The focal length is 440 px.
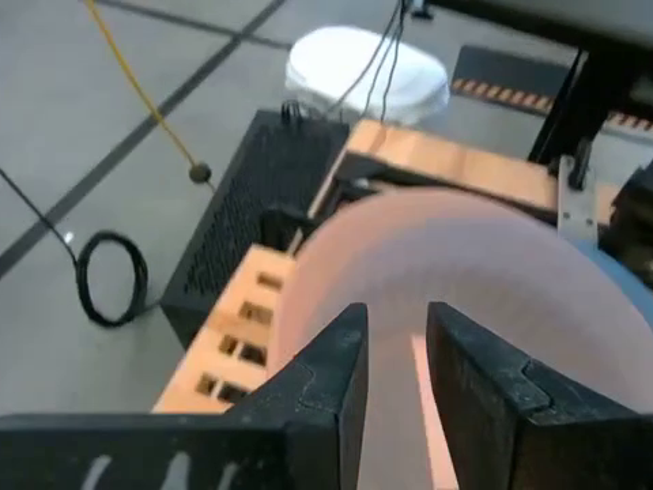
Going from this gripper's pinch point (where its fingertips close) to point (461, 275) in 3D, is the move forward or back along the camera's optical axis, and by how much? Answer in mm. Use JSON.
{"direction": "forward", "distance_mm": 75}

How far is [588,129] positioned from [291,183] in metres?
0.579

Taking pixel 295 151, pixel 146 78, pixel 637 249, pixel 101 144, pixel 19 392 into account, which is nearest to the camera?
pixel 637 249

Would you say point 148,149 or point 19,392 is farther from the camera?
point 148,149

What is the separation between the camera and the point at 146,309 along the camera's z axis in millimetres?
1426

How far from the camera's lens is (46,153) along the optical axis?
1.861 metres

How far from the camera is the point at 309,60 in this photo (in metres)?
1.126

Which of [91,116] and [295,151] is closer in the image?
[295,151]

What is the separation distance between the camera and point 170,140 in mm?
1907

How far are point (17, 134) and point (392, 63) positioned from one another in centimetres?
167.0

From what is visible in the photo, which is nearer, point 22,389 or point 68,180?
point 22,389

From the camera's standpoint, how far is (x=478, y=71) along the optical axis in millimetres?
2176

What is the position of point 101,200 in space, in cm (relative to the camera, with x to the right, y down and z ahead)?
(-83.0, -16.3, 170.5)

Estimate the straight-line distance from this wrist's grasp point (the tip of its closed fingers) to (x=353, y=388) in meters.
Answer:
0.042

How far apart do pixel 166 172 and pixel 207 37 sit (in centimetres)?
99.5

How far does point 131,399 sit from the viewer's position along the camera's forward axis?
125.3 centimetres

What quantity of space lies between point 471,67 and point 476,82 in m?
0.134

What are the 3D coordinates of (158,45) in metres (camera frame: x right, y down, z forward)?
(-0.849, -1.014, 2.319)

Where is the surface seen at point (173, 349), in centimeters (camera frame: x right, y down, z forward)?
(-45.0, 30.8, 134.1)

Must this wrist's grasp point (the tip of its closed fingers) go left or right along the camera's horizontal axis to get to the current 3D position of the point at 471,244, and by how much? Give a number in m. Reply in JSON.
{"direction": "right", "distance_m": 0.044}

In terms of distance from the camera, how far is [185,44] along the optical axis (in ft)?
7.669

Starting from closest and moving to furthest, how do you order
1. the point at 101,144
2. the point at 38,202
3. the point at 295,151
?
the point at 295,151
the point at 38,202
the point at 101,144

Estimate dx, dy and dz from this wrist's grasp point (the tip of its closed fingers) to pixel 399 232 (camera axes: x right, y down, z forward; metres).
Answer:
(0.012, -0.026, 0.078)

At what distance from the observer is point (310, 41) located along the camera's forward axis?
1.162 meters

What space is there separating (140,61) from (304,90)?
1482 mm

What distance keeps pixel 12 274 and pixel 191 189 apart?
63.0 cm

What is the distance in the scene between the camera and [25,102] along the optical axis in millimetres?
2050
